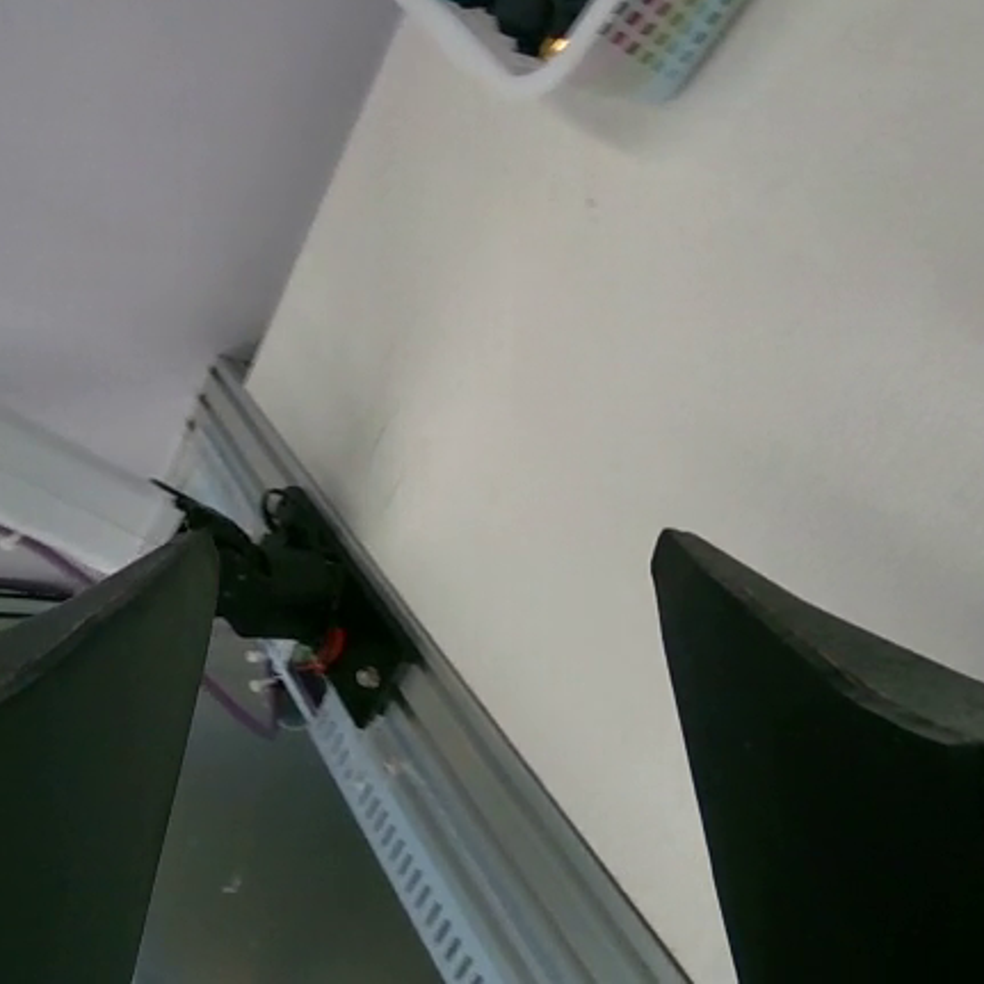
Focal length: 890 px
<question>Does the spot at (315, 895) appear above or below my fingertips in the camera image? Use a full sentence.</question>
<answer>In the camera image, the spot at (315, 895) is below the fingertips.</answer>
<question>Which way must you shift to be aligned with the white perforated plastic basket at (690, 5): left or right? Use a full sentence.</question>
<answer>Compared with the jaws, the white perforated plastic basket at (690, 5) is off to the right.</answer>
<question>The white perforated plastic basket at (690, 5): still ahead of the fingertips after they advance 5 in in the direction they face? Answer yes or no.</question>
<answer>Yes</answer>
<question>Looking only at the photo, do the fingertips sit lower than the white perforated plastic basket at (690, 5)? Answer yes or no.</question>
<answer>Yes.</answer>
